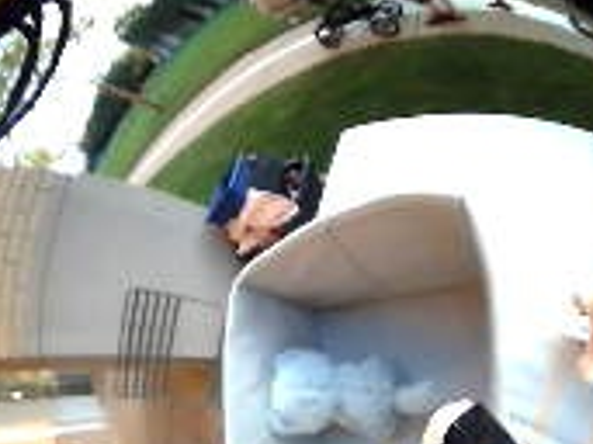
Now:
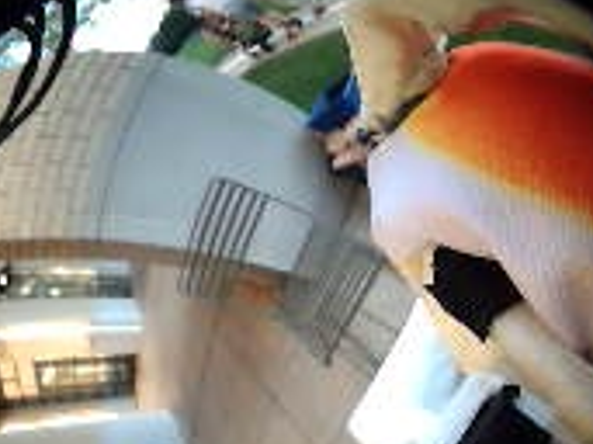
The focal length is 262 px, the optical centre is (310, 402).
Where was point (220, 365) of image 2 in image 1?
out of view
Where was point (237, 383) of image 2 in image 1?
out of view
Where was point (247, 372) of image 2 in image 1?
out of view
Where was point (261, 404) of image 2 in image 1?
out of view
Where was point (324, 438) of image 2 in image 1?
out of view
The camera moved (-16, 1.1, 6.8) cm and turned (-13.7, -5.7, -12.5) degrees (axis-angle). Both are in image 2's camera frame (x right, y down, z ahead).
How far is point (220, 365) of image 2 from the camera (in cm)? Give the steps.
Match in image 1: out of view, so can't triangulate
Depth ≈ 255.6 cm
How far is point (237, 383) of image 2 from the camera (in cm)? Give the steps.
Match in image 1: out of view, so can't triangulate
Depth ≈ 231.6 cm
